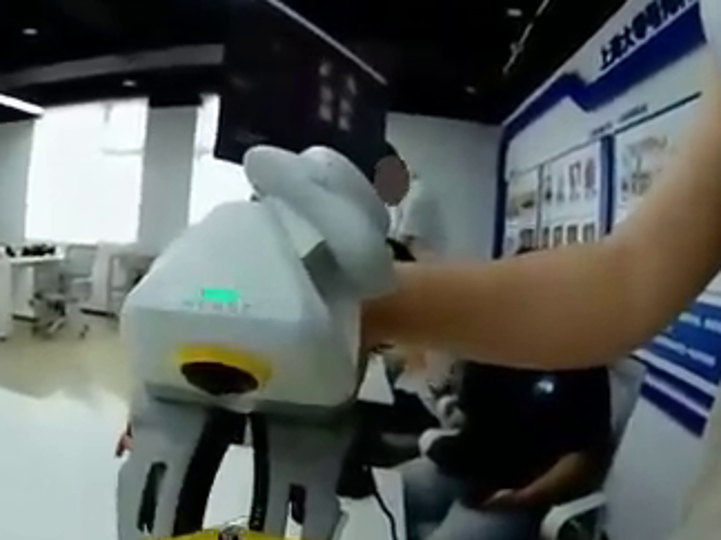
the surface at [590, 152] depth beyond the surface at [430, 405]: 0.77 m
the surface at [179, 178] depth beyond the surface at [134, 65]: 1.02 m
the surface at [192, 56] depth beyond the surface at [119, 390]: 1.08 m
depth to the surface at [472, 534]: 0.92 m
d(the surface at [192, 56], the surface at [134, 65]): 0.60 m
